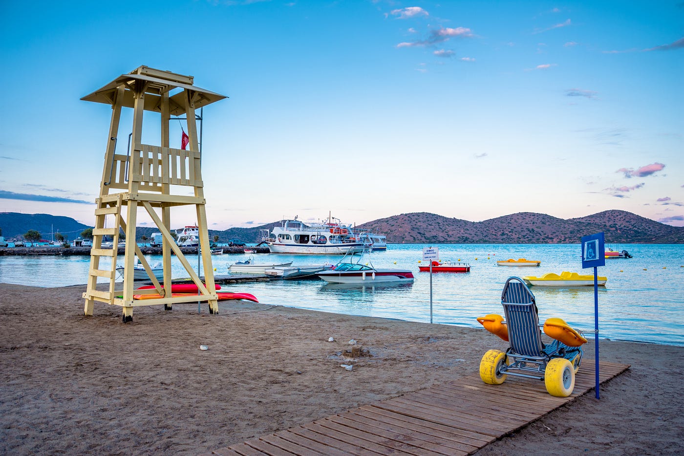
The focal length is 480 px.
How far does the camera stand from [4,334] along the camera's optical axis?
28.7 ft

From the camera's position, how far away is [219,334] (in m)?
9.35

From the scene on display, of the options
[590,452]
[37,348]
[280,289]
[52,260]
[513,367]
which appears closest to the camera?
[590,452]

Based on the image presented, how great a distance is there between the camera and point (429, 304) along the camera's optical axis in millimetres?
21328

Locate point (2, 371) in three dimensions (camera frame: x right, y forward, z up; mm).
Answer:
(-4315, 6098, -1827)

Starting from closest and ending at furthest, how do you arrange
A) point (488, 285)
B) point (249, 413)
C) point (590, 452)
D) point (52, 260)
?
point (590, 452) → point (249, 413) → point (488, 285) → point (52, 260)

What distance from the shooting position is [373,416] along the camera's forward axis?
4371mm

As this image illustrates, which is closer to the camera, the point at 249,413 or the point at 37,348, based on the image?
the point at 249,413

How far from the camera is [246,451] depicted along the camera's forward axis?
141 inches

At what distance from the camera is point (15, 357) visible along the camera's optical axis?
22.7 feet

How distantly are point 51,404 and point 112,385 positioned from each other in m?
0.80

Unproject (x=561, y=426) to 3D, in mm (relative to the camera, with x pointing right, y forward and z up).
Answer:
(2005, 4387, -1815)

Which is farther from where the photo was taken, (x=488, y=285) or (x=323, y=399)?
(x=488, y=285)

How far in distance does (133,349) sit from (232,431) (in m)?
4.21

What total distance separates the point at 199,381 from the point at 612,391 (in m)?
4.89

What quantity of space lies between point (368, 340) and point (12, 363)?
5548 mm

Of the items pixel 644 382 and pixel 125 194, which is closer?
pixel 644 382

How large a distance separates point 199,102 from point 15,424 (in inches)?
339

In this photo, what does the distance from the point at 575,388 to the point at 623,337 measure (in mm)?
10097

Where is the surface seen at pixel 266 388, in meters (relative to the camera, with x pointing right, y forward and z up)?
(-0.89, 5.63, -1.89)

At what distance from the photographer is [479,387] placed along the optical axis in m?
5.37

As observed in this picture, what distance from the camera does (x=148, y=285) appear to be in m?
23.8

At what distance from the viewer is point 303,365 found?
269 inches
